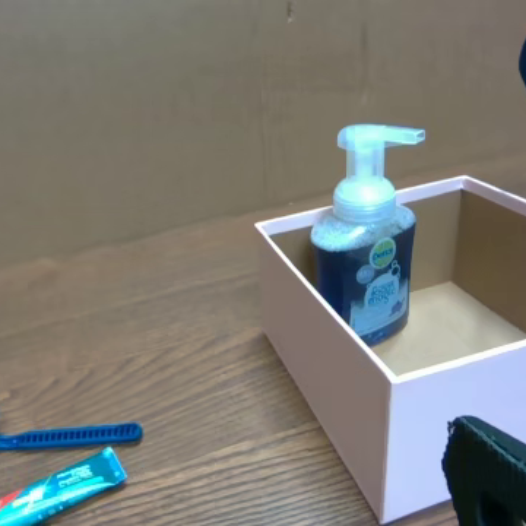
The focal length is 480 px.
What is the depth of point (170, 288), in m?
0.495
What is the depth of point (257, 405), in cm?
33.6
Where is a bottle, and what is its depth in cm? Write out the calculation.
Position in the image: (363, 233)
Endpoints: (313, 229), (412, 238)
Apparent size = √((412 − 313)² + (238 − 229)²) = 99 px
True size ≈ 6.7 cm
Distance from the camera = focal length × true size / apparent size = 480 × 6.7 / 99 = 32.5 cm
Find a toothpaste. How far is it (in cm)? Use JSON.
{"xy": [89, 477], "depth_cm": 28.8}
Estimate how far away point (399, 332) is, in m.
0.381
